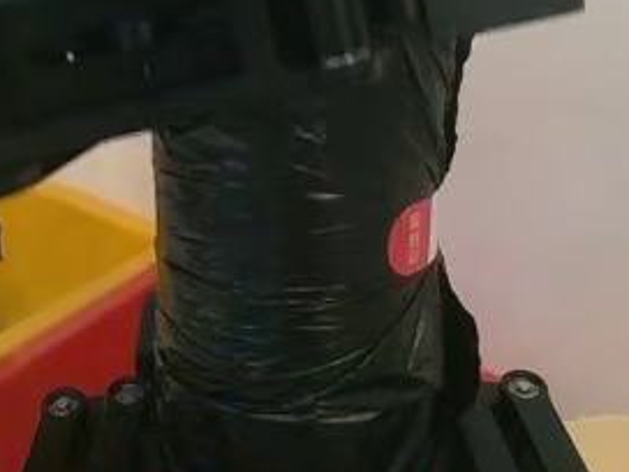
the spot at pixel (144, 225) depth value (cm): 42.7
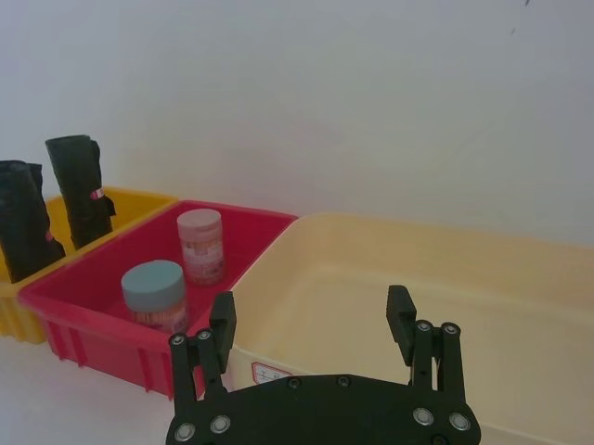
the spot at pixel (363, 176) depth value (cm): 45.7
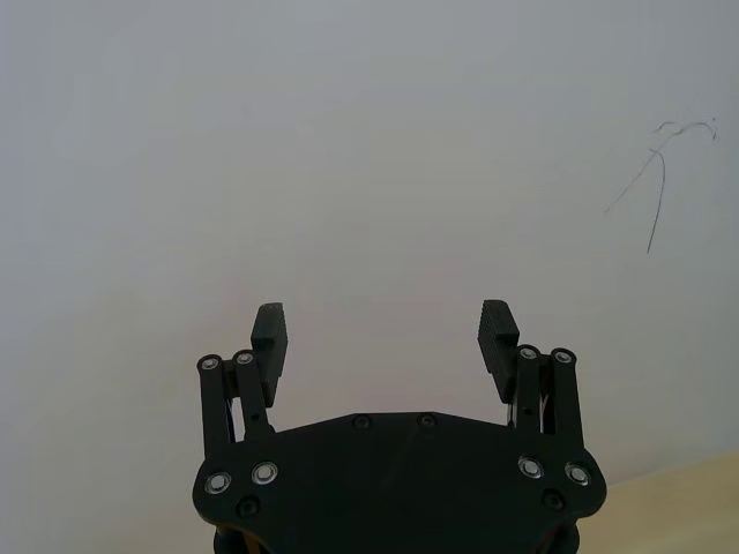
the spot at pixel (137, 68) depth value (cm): 27.2
